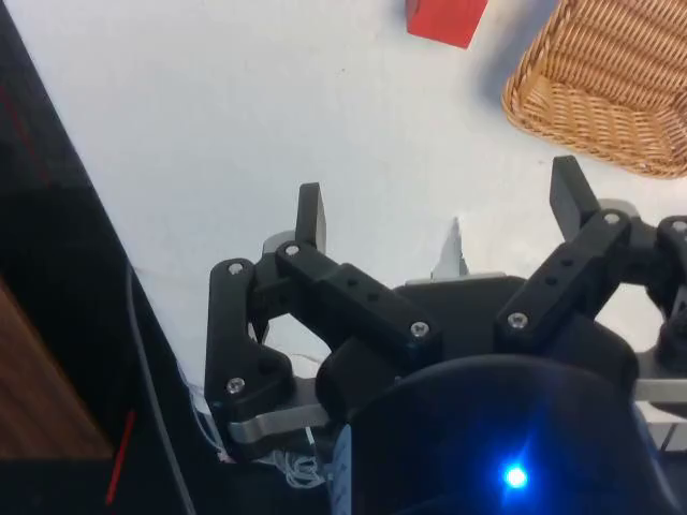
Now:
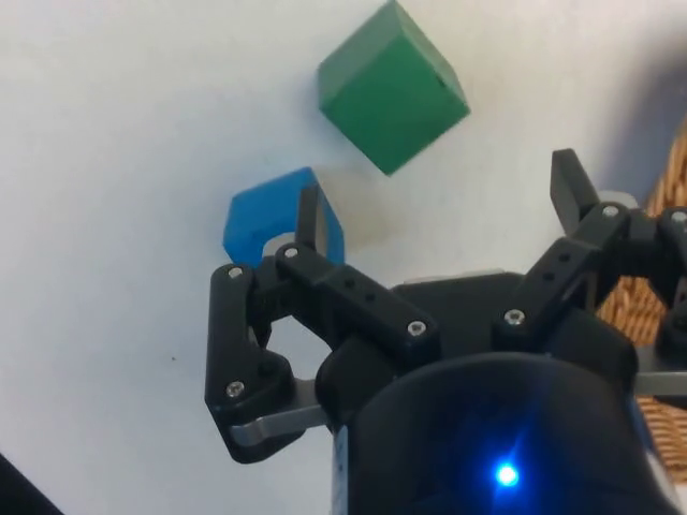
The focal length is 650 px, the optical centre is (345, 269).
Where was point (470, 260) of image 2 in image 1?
out of view
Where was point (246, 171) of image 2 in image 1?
out of view
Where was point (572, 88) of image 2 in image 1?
out of view
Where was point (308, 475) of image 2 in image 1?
[301, 142]
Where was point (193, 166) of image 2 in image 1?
out of view
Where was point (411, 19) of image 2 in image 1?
out of view
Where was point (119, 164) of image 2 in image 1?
out of view
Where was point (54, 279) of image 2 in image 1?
out of view
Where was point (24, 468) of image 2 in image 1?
[49, 79]
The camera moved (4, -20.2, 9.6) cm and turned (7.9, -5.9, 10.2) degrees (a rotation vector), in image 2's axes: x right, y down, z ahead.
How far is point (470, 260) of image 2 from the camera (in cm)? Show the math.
In image 1: out of view, so can't triangulate
Depth by eye ≈ 40.8 cm
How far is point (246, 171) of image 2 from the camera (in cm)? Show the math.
In image 1: out of view, so can't triangulate
Depth by eye ≈ 36.7 cm
